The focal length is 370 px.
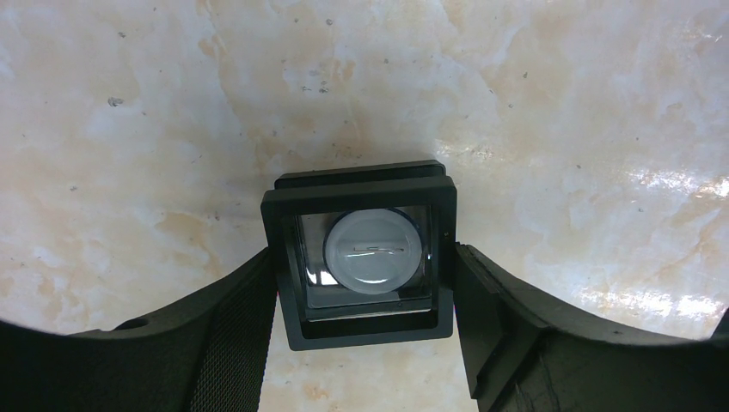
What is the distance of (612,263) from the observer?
181 mm

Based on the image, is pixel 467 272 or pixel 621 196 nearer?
pixel 467 272

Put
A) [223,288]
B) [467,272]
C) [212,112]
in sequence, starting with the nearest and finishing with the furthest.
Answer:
[223,288], [467,272], [212,112]

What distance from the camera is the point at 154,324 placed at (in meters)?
0.072

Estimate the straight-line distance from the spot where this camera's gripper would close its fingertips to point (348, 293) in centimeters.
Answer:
2.1

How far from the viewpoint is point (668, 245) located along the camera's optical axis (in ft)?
0.586

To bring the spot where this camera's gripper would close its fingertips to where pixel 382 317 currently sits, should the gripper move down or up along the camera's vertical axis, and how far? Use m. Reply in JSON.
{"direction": "down", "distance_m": 0.028}

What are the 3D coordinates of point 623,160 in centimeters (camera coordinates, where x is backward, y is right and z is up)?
(-16.2, 11.2, 2.0)

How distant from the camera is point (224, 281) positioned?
10.4cm

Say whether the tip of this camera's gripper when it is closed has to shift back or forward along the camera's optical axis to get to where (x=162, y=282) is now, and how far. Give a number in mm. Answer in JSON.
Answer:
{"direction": "forward", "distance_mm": 26}

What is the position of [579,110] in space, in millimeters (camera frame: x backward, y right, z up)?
(-154, 87, 40)

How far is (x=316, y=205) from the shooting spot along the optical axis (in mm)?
129

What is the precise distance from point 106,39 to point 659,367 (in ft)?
0.602

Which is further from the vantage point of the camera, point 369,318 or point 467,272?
point 369,318

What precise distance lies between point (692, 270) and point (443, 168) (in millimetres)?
144

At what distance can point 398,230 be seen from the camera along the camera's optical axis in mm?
142

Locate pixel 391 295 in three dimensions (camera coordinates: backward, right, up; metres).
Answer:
(-0.157, 0.009, -0.038)

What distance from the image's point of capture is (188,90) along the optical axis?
14.5cm

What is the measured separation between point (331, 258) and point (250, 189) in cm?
4.9

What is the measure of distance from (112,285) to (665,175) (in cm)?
26.1

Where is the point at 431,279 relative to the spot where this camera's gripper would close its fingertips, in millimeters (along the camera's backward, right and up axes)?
(-2, 25, -10)

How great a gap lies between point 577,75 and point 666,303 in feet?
0.433

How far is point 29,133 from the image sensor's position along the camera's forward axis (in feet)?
0.488

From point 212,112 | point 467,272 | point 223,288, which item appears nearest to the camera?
point 223,288

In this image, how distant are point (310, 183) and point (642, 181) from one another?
0.148 m

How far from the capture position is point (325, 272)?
0.503 feet
